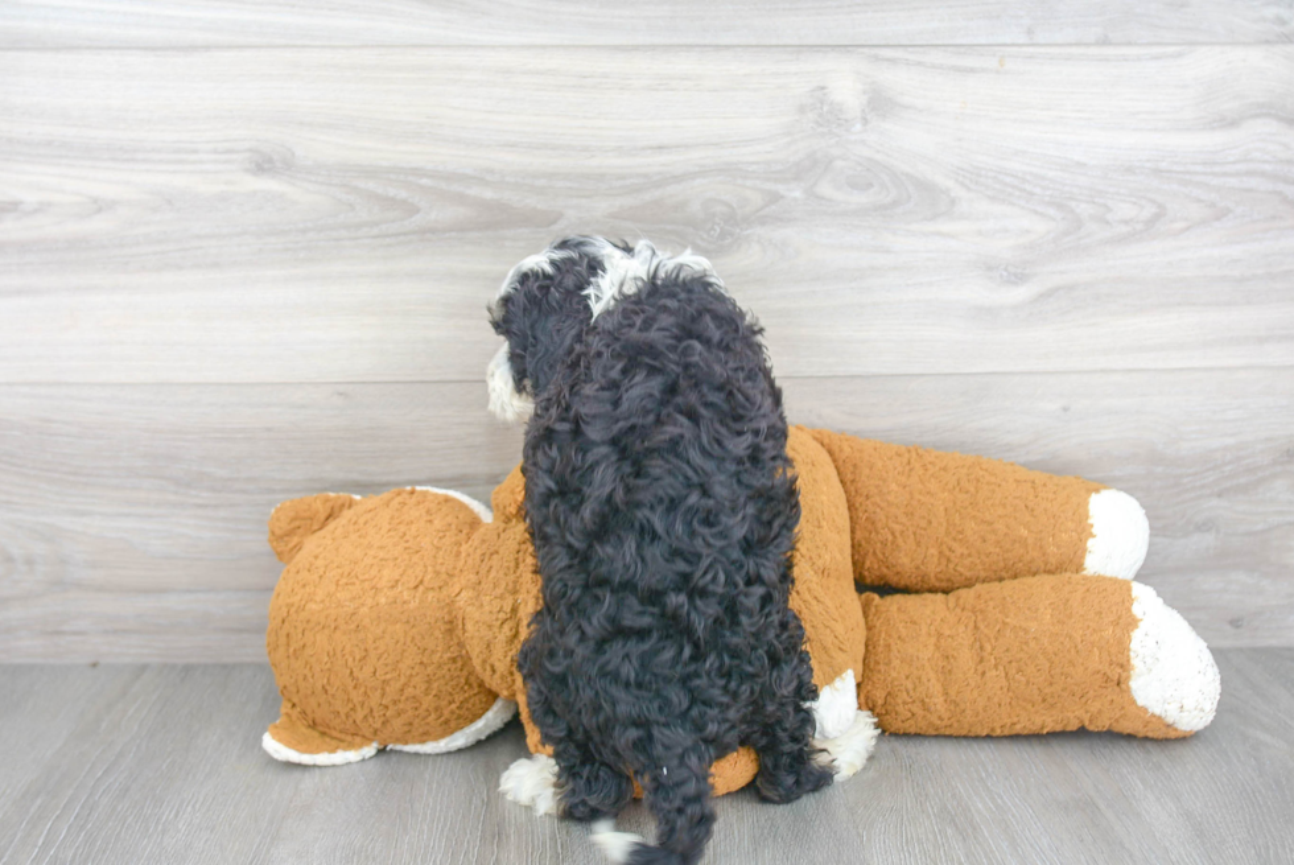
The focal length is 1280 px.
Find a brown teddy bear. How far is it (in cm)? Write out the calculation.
Pixel: (877, 658)
Edges: (270, 625), (1174, 612)
Span in the image = √((1174 - 270)² + (625 - 612)²) = 904 px
True span ≈ 53.0 cm
Distance from the camera = focal length · true span / span in the image = 1280 · 53.0 / 904 = 75.0 cm
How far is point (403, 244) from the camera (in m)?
0.825
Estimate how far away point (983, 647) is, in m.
0.750
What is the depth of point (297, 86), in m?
0.808
